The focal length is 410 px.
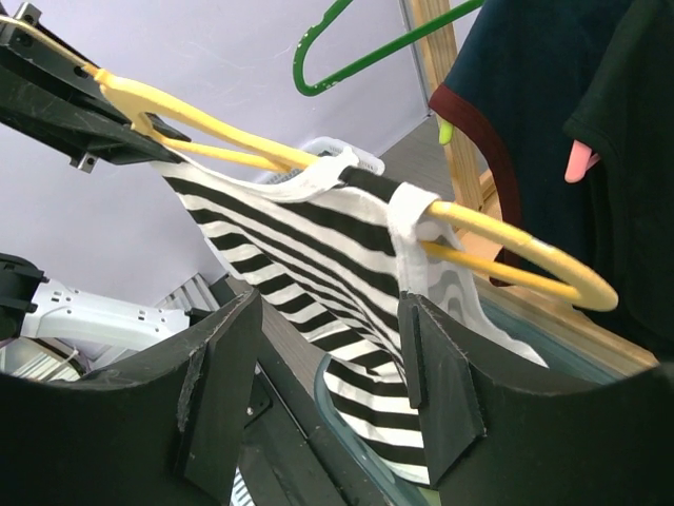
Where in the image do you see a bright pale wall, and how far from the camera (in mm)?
(190, 53), 725 mm

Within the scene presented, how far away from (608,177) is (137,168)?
2.476ft

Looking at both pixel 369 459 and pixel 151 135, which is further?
pixel 369 459

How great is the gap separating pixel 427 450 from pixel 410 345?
3.3 centimetres

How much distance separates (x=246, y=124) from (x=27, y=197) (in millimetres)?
408

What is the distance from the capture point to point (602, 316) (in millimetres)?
485

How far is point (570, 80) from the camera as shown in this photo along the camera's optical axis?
0.932 feet

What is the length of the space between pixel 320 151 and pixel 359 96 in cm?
16.6

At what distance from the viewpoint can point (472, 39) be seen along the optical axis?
0.264 metres

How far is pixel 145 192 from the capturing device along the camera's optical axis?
795 mm

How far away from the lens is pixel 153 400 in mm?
64

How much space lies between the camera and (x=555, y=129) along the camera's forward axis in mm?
302

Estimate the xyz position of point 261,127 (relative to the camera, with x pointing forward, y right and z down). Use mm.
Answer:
(862, -161, -263)

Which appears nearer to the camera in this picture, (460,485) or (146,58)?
(460,485)

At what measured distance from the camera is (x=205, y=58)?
29.22 inches

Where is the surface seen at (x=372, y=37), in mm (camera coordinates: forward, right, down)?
(902, 74, -473)

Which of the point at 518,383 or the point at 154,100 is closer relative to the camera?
the point at 518,383

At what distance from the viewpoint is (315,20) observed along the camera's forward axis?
0.818 meters
